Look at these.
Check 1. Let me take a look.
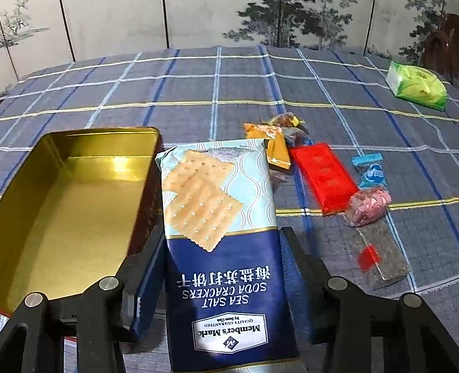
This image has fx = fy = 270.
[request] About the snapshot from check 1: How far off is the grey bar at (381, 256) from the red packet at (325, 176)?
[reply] Around 0.116 m, point to point.
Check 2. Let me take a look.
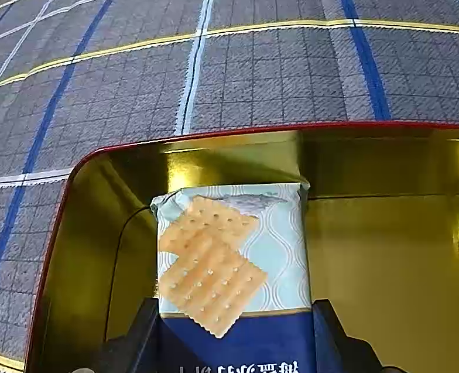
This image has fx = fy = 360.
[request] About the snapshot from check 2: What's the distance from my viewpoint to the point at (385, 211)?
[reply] That's 0.141 m.
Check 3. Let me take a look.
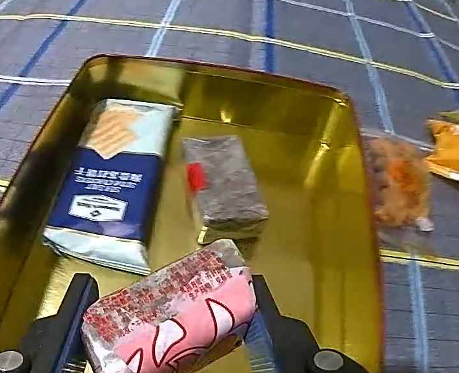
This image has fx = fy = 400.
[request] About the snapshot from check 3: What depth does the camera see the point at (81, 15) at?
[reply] 0.367 m.
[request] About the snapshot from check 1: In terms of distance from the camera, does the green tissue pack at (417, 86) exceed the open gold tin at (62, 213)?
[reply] yes
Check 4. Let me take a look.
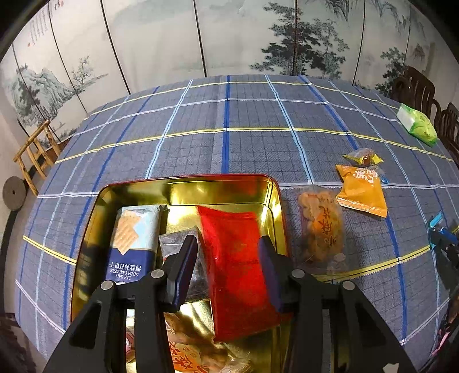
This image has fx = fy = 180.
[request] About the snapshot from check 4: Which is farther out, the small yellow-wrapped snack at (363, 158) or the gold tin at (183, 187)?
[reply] My answer is the small yellow-wrapped snack.
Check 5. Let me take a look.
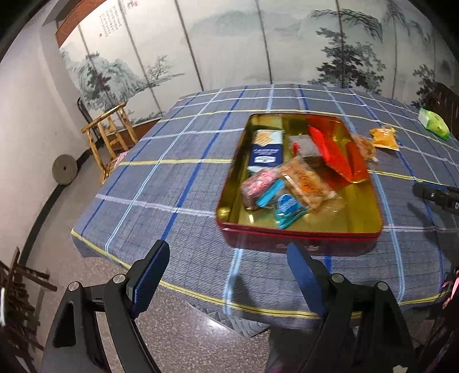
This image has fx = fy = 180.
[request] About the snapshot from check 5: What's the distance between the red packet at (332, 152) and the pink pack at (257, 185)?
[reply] Straight line: 0.132 m.
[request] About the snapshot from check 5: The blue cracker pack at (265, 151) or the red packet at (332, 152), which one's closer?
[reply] Pretty sure it's the red packet.
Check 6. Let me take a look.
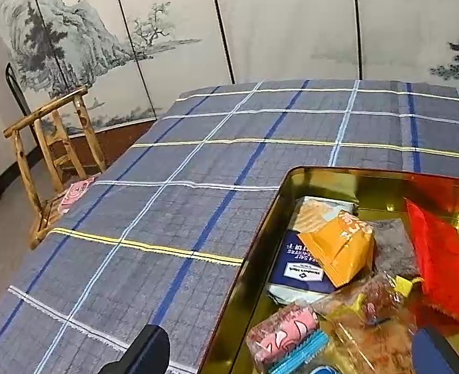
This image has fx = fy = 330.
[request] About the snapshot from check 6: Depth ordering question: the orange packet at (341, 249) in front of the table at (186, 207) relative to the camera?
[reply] yes
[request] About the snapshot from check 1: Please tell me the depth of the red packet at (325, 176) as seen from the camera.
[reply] It's roughly 0.291 m from the lens.
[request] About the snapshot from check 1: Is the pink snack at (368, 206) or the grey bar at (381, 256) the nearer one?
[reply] It looks like the grey bar is nearer.
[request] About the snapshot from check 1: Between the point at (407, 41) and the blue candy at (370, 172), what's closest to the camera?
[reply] Looks like the blue candy at (370, 172).
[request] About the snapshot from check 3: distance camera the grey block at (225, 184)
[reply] It's 0.214 m away.
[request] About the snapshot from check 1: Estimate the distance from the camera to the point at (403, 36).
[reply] Depth: 1.023 m.
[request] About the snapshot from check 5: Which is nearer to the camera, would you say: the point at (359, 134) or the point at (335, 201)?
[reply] I'd say the point at (335, 201).
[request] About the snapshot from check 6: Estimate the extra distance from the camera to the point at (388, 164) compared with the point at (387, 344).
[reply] About 0.198 m further away.
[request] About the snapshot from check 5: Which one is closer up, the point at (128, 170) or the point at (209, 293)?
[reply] Closer: the point at (209, 293)
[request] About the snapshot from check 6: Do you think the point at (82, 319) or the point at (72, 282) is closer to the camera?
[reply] The point at (82, 319), it seems.
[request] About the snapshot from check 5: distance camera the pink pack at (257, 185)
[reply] Its depth is about 0.208 m.
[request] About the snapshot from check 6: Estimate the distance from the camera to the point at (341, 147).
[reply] Roughly 0.408 m from the viewpoint.
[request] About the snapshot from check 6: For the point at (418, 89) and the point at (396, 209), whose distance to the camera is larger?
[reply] The point at (418, 89) sits farther back.
